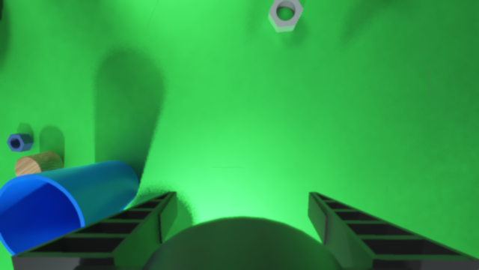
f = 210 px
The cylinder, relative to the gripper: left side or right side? left
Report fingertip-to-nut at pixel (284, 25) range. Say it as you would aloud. one hundred fifty-five millimetres
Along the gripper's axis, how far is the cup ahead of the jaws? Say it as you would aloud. sixty-two millimetres
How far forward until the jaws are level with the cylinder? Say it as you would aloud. ninety-two millimetres
